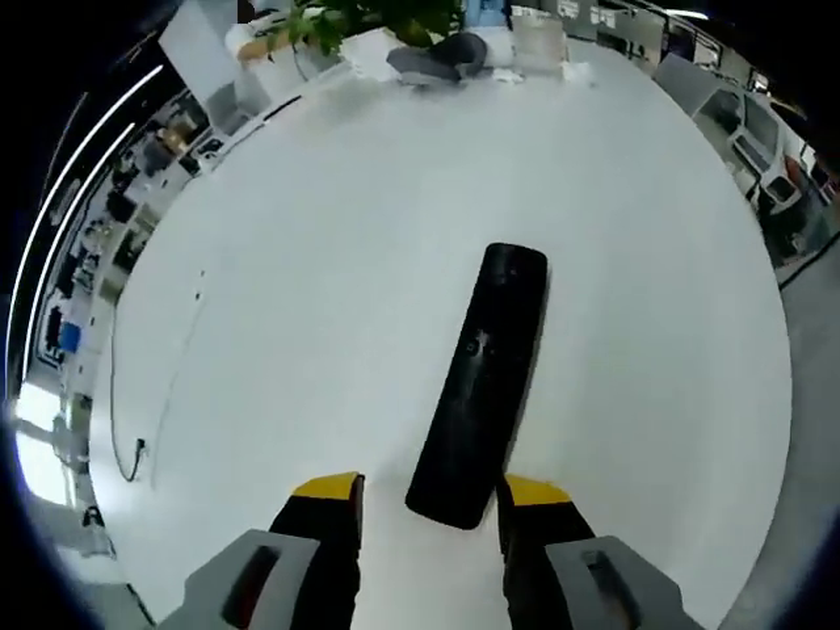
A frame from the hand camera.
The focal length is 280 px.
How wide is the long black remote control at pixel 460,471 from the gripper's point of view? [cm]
3.8 cm

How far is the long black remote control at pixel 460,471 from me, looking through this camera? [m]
0.113 m

